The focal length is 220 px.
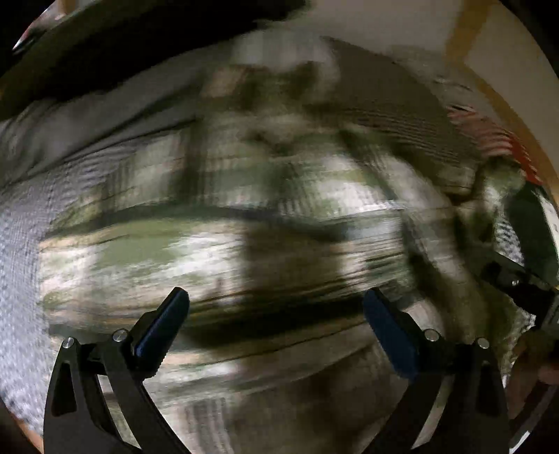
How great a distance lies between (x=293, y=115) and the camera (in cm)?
24.6

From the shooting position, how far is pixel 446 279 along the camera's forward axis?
0.179 meters

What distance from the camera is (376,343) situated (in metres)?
0.159

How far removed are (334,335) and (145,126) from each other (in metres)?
0.340

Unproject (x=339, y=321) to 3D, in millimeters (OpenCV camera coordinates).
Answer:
(53, 73, 166)

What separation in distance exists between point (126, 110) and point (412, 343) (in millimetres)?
372

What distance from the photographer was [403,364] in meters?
0.062

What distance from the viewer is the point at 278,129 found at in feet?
0.805

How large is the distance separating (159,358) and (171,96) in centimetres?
30.2

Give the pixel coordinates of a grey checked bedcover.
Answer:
(21, 244)

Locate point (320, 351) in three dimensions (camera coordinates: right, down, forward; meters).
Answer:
(0.036, 0.095, 0.153)

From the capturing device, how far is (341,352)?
0.154 metres

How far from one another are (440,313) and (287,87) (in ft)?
1.034

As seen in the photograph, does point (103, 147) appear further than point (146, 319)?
Yes

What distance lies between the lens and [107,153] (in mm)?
224

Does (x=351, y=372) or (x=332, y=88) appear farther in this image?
(x=332, y=88)

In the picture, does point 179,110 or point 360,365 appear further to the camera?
point 179,110

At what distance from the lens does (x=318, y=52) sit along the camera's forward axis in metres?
0.250
